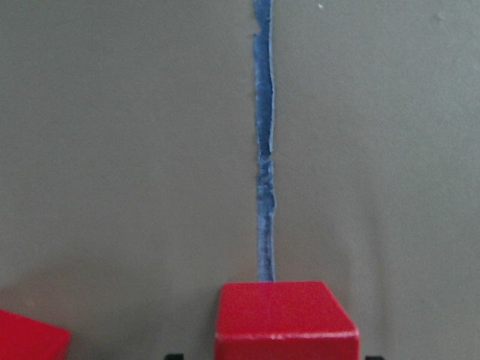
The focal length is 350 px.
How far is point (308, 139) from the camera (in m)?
0.164
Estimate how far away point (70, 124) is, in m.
0.163
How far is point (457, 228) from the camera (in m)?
0.167
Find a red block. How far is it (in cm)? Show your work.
Pixel: (268, 320)
Endpoints: (217, 321), (351, 321)
Span in the image = 351 − 217 = 134 px
Real span ≈ 4.6 cm
Distance = focal length × real span ÷ span in the image = 350 × 4.6 ÷ 134 = 12.0 cm
